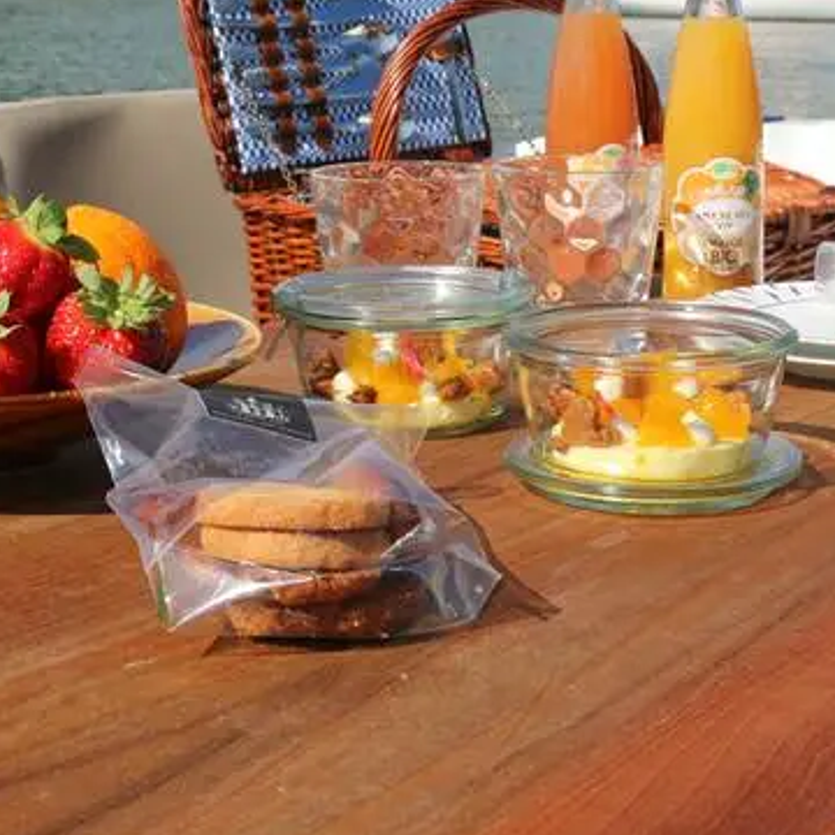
Farther one, the wicker basket or the clear plastic bag at <281, 511>?
A) the clear plastic bag
B) the wicker basket
-> B) the wicker basket
Calculate the distance from the wicker basket at <420, 42> to the clear plastic bag at <281, 511>.
A) 0.69 metres
B) 2.10 metres
C) 3.67 metres
D) 1.21 metres
-> A) 0.69 metres
What gripper opening do I need for the clear plastic bag at <281, 511>?
A) 0.05 metres
B) 0.02 metres
C) 0.09 metres
D) 0.03 metres
-> C) 0.09 metres
